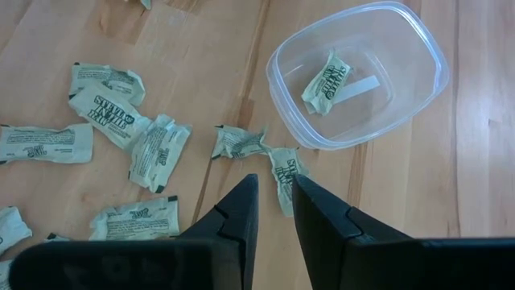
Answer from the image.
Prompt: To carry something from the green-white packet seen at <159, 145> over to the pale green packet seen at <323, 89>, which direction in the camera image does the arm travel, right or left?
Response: right

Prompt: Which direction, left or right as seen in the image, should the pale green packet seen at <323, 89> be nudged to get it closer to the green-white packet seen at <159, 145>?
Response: left

